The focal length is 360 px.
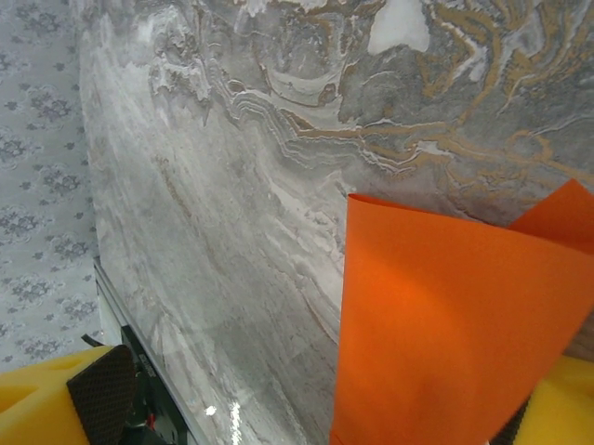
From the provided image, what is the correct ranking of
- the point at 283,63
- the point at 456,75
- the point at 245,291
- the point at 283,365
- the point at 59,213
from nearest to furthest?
the point at 456,75, the point at 283,63, the point at 283,365, the point at 245,291, the point at 59,213

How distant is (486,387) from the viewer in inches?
3.35

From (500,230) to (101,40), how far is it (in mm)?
415

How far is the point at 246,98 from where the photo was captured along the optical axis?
0.172 metres

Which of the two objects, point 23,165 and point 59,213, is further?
point 59,213

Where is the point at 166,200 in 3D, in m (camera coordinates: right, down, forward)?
(-0.101, -0.017, 0.282)

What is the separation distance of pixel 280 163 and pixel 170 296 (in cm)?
20.7

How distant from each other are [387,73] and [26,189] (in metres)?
0.623

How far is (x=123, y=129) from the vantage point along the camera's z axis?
35.2 centimetres

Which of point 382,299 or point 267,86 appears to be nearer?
point 382,299

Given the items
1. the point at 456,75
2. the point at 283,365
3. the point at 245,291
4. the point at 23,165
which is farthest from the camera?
the point at 23,165

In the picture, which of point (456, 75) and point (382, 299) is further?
point (382, 299)

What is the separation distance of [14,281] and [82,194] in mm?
171

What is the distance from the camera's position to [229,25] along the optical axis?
174 mm

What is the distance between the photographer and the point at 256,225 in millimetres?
183

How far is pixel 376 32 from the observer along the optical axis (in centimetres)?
11.0

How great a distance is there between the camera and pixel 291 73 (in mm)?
143

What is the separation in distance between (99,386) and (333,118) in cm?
10.5

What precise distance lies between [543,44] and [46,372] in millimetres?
127

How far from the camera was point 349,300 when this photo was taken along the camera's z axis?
0.418ft

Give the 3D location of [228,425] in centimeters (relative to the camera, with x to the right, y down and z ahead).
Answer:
(-4.9, 14.5, 25.7)

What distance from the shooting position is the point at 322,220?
0.469ft

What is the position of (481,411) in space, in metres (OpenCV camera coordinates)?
(0.045, 0.046, 0.087)
